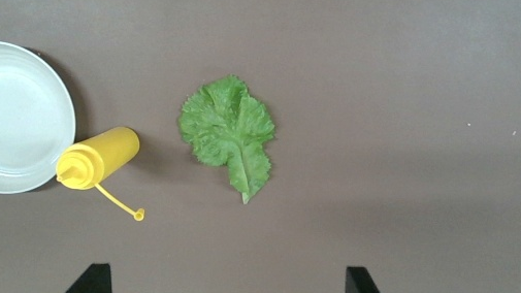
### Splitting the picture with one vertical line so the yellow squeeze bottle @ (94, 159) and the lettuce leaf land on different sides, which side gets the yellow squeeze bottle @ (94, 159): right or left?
left

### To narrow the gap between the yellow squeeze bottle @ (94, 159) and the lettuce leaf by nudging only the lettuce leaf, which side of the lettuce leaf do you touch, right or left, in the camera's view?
right

